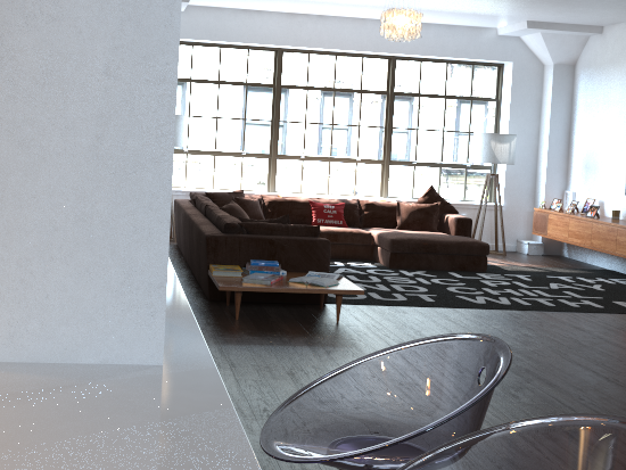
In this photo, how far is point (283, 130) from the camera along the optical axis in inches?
530

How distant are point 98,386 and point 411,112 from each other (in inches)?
472

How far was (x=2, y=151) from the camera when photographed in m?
2.21

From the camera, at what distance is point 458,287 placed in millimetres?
10035

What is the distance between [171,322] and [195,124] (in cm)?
1059

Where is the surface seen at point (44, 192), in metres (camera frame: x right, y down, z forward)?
(-0.60, -0.09, 2.23)

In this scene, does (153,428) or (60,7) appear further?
(60,7)

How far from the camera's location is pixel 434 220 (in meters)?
12.3

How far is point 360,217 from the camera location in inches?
490

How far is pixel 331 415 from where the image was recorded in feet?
7.22

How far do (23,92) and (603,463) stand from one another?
1.42 meters

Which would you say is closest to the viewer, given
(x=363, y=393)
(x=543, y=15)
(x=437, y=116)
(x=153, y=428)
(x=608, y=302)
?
(x=153, y=428)

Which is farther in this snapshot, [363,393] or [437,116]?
[437,116]

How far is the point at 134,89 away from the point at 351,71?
37.8ft

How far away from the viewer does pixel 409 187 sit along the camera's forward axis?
45.7ft

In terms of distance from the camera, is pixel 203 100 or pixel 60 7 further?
pixel 203 100

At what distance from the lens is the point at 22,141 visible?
2.21 metres

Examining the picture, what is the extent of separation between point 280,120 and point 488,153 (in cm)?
276

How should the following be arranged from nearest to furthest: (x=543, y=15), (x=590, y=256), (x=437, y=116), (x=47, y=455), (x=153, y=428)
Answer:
(x=47, y=455) → (x=153, y=428) → (x=543, y=15) → (x=590, y=256) → (x=437, y=116)

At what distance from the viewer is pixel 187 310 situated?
120 inches

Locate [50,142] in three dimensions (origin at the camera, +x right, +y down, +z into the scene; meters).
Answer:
(-0.59, -0.21, 2.22)

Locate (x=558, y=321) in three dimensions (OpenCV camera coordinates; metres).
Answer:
(2.01, 0.71, 8.45)

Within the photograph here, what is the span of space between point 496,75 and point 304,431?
12.4 m
